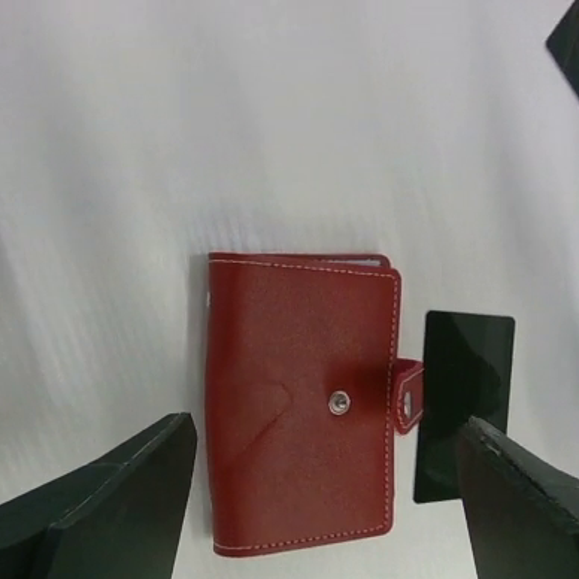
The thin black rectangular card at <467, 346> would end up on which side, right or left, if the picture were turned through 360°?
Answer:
right
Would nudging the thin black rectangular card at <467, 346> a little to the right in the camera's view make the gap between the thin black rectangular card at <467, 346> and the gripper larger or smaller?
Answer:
larger
